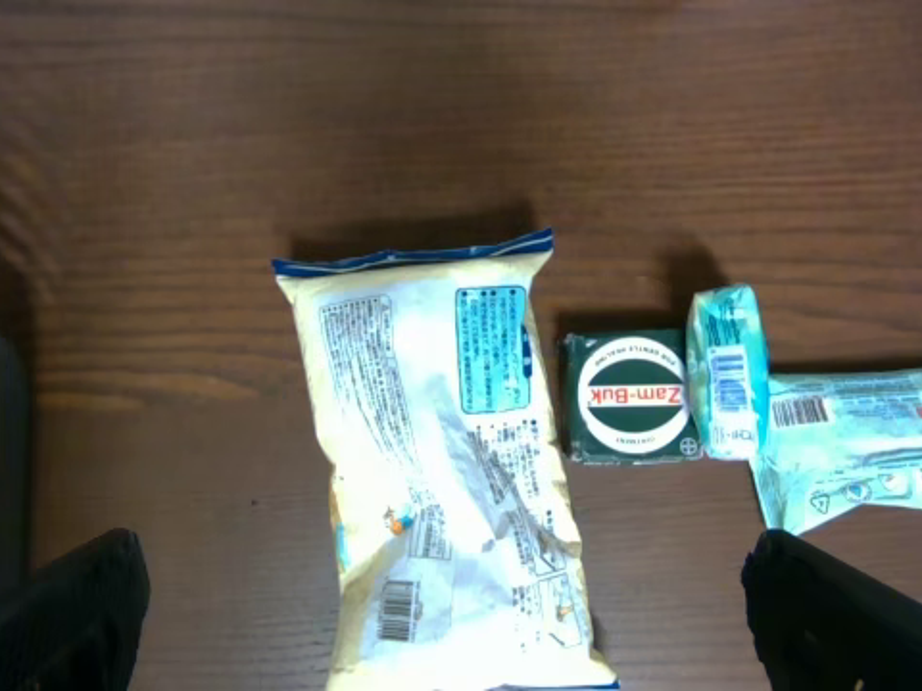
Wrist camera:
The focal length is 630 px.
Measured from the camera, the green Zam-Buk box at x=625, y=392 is 29.7 cm away.
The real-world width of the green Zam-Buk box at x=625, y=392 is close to 5.5 cm.
